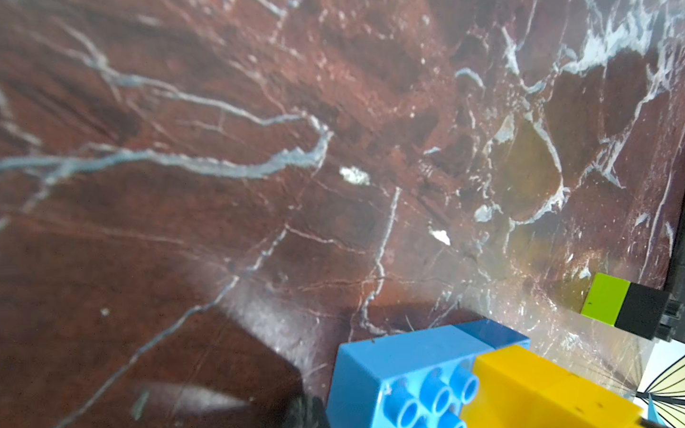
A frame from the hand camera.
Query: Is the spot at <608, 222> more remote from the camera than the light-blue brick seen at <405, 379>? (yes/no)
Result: yes
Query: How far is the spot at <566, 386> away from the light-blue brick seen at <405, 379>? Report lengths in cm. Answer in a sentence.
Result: Measured point to point, the spot at <566, 386> and the light-blue brick seen at <405, 379> are 5.8 cm apart.
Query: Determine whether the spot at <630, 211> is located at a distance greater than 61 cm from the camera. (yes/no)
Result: no
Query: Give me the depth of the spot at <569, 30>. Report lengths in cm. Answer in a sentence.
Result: The spot at <569, 30> lies at roughly 15.4 cm from the camera.
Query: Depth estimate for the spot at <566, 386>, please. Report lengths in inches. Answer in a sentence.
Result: From where the picture was taken, the spot at <566, 386> is about 4.4 in away.
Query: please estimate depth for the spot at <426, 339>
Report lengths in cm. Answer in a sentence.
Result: Seen from the camera, the spot at <426, 339> lies at a depth of 11.9 cm.
